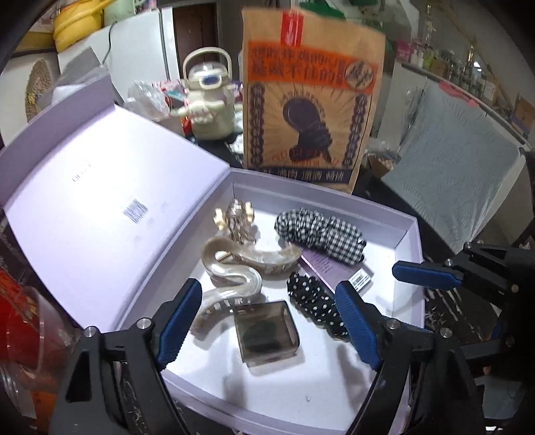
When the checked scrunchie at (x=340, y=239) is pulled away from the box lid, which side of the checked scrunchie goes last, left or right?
Left.
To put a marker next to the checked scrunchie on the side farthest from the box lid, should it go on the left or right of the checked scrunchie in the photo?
Right.
